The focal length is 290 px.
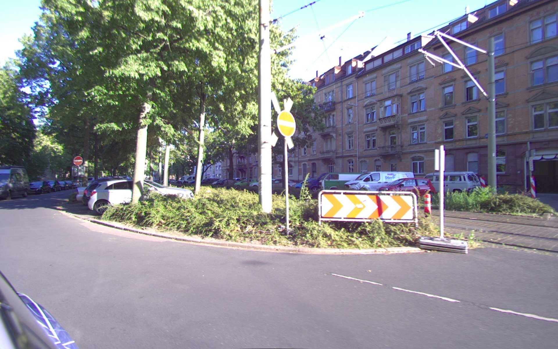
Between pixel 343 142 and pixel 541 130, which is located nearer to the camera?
pixel 541 130

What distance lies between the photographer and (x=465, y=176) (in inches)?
912

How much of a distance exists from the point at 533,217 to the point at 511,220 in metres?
1.37

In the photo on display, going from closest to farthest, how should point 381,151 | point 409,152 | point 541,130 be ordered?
point 541,130 < point 409,152 < point 381,151

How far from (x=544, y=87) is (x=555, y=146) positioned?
4.64 metres

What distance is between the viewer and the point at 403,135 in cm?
3513

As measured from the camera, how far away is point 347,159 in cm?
4389

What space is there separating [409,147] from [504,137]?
959cm

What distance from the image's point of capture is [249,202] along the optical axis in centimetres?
890

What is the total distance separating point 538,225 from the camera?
25.6 ft

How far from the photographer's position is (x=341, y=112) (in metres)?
44.7

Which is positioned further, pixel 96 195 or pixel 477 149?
pixel 477 149

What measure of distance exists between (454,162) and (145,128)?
30259 millimetres

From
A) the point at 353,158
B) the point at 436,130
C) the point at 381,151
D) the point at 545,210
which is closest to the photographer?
the point at 545,210

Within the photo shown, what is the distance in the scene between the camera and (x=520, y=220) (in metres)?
8.76

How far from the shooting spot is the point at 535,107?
2412cm

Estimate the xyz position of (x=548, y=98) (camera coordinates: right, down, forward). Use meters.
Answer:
(21.96, -5.84, 23.29)

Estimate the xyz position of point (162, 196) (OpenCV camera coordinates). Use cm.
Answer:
(-375, 74, 966)

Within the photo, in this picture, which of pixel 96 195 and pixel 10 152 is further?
pixel 10 152

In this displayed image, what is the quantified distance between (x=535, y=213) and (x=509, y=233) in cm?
474

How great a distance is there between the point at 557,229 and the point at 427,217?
3927 mm

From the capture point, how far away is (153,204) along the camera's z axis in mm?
9334

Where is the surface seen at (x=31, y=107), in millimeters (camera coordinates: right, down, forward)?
(-17044, -4485, 20322)
